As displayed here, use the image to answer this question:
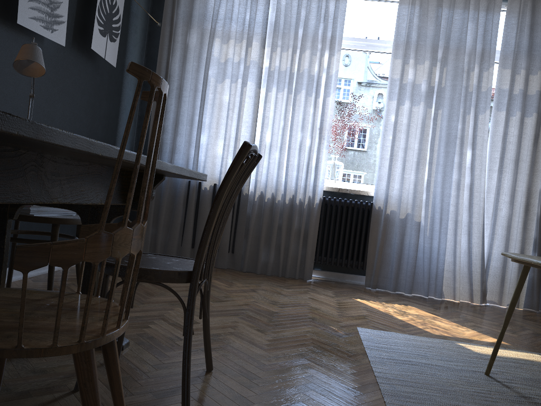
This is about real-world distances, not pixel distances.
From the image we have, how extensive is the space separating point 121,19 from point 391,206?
2.63m

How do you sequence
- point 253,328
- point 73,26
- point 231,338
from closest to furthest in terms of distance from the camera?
point 231,338 < point 253,328 < point 73,26

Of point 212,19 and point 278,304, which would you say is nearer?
point 278,304

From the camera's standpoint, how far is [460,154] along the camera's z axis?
3.91 metres

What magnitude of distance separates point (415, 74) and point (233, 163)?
3.06 m

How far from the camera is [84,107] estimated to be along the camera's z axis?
339 cm

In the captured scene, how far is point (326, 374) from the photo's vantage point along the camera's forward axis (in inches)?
71.9

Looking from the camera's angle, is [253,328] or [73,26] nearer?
[253,328]

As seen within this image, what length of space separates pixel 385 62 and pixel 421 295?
7.09ft

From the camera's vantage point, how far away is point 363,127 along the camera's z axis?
174 inches

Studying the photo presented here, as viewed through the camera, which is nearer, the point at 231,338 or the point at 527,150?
the point at 231,338

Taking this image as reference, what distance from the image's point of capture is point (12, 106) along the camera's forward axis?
2.60 m

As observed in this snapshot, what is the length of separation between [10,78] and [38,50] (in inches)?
33.5

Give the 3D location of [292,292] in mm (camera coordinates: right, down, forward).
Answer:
(160, 601, 3428)

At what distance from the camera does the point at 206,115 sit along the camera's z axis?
418cm

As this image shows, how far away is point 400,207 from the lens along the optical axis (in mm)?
3959

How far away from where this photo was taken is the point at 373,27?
14.4 feet

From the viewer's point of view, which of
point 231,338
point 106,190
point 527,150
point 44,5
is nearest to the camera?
point 106,190

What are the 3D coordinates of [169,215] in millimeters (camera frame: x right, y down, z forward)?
(-911, 49, 4218)

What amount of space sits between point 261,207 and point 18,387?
2.85 metres

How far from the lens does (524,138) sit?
152 inches

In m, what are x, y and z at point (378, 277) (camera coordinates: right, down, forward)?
(0.93, 0.57, 4.02)

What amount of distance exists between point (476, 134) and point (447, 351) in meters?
2.20
